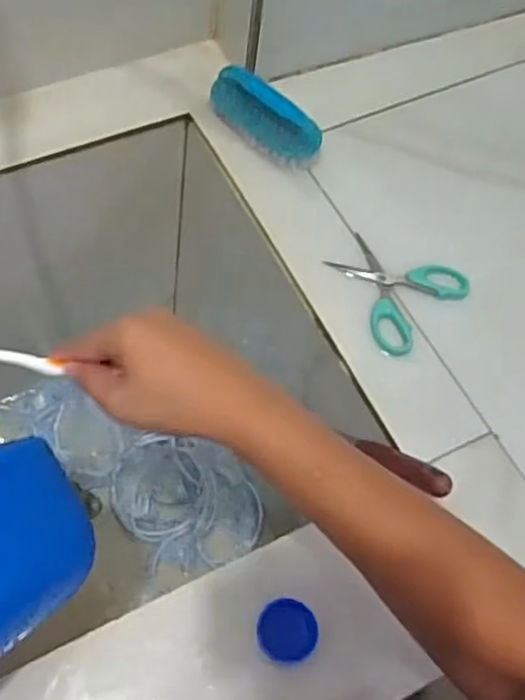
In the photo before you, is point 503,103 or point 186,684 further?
point 503,103

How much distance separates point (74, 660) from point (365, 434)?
0.276 m

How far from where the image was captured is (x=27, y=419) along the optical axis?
2.958 feet

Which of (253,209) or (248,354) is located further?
(248,354)

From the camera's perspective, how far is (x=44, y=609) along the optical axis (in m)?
0.377

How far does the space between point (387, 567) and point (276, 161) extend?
1.374 ft

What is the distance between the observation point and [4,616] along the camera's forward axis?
0.351 metres

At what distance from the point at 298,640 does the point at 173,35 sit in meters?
0.570

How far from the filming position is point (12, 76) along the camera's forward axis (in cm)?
63.7

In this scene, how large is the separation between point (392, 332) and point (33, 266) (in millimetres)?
389

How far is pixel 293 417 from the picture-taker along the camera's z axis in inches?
14.21

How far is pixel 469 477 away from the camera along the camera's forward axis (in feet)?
1.722

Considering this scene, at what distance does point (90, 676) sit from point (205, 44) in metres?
0.602

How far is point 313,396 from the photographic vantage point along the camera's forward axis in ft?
2.034

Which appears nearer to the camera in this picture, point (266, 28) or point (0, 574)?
point (0, 574)

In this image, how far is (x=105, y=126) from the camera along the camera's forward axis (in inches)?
25.77

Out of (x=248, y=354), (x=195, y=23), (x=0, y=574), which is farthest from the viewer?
(x=248, y=354)

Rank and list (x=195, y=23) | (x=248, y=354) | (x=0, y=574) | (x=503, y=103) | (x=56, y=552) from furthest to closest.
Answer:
1. (x=248, y=354)
2. (x=503, y=103)
3. (x=195, y=23)
4. (x=56, y=552)
5. (x=0, y=574)

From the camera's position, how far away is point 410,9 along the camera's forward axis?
2.334ft

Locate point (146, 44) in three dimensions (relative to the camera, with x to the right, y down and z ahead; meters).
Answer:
(-0.118, -0.302, 0.681)

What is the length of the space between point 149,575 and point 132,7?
2.075 feet

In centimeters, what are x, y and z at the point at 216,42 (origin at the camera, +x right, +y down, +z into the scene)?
(-5.0, -31.6, 71.5)

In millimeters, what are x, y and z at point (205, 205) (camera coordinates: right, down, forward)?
(-78, -189, 910)
